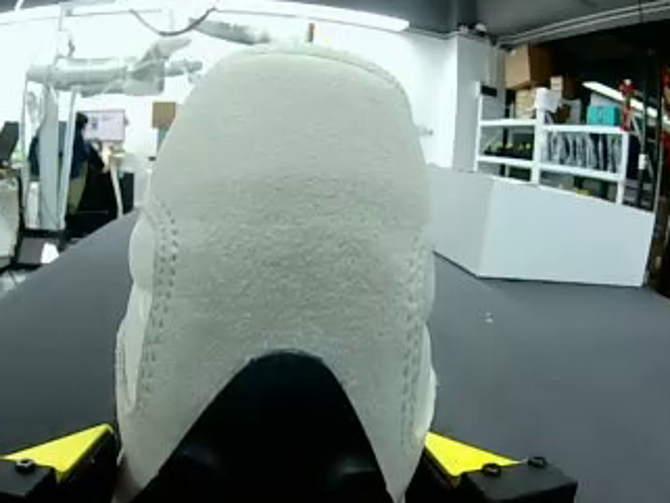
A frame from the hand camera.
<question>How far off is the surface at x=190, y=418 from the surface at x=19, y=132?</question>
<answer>225 cm</answer>
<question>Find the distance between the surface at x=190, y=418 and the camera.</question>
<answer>7 cm</answer>
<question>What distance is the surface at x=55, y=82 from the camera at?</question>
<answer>150 cm</answer>
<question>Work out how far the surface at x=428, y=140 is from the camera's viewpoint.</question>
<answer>485 cm</answer>
